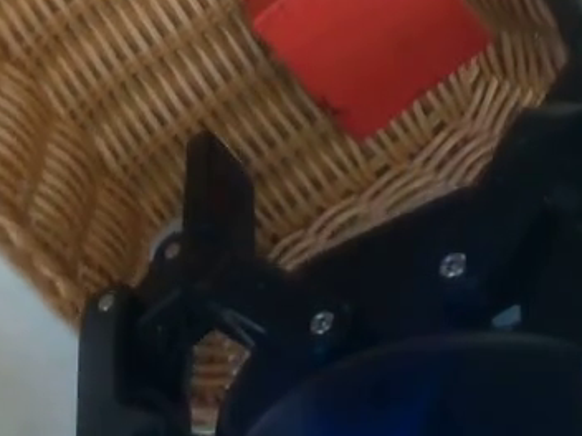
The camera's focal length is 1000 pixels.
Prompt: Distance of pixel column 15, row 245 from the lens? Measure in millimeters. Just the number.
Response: 306

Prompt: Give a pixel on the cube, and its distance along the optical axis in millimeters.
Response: column 362, row 4, 275 millimeters

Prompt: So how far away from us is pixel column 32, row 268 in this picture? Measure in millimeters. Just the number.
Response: 311

